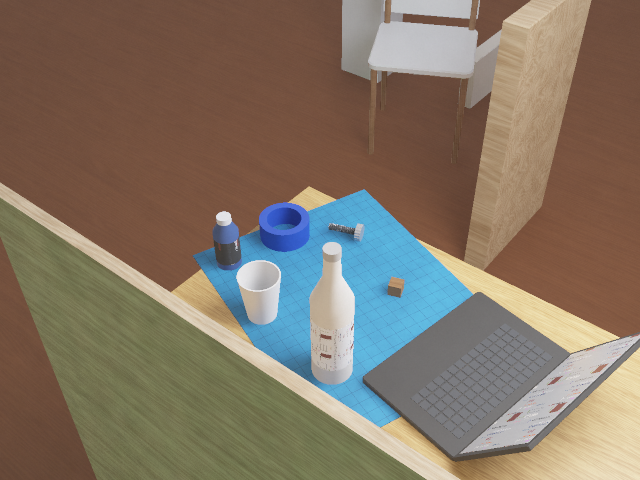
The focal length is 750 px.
Operator: Is the cup seen at (260, 301) at less than 0.7 m from the camera?
A. No
B. Yes
Robot: A
Operator: Find the real distance, not the image one, between the bolt seen at (349, 230) and the block seen at (395, 287).
A. 0.3 m
B. 0.2 m
Robot: B
Operator: Give me the range from the camera to the bottle seen at (332, 321).
A. 1.2 m
B. 0.6 m
C. 2.6 m
D. 5.3 m
Robot: A
Operator: How far back from the lens is the spot at (630, 273)?
A. 5.9 m
B. 2.8 m
C. 0.7 m
D. 1.4 m
Robot: B
Operator: Which one's further back, the bolt seen at (349, 230) or the spot at (612, 314)?
A. the spot at (612, 314)
B. the bolt seen at (349, 230)
Robot: A
Operator: depth of the block seen at (395, 287)
A. 0.7 m
B. 1.5 m
C. 1.0 m
D. 0.4 m
Robot: B
Operator: Please tell me the depth of the spot at (495, 384) as seen from the camera.
A. 0.7 m
B. 1.3 m
Robot: B
Operator: Which one is more in the foreground, the spot at (131, 185) or the spot at (407, 419)?
A. the spot at (407, 419)
B. the spot at (131, 185)
Robot: A
